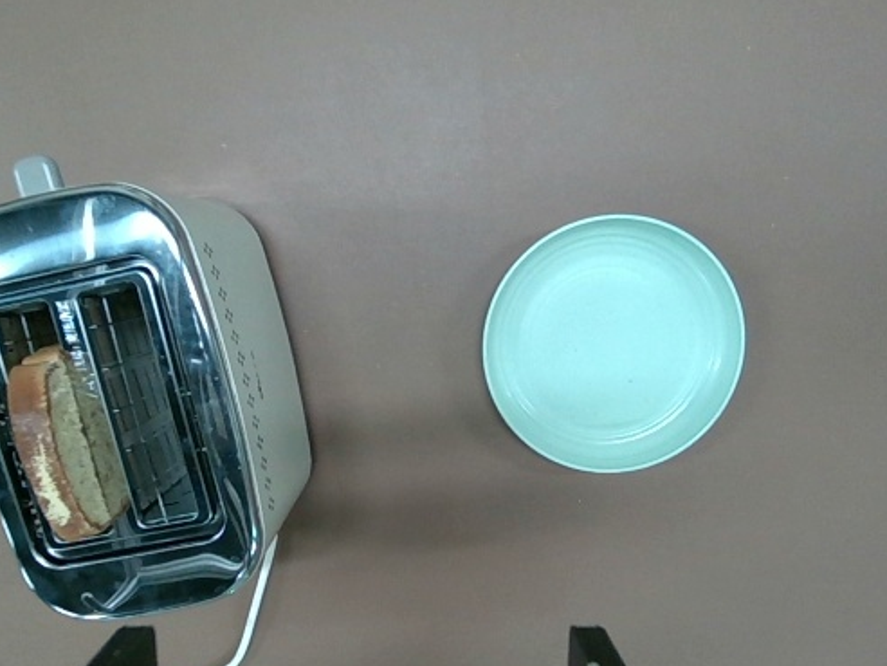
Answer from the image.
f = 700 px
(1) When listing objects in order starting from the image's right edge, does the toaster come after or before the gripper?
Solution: After
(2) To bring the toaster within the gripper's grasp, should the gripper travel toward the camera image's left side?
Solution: Yes
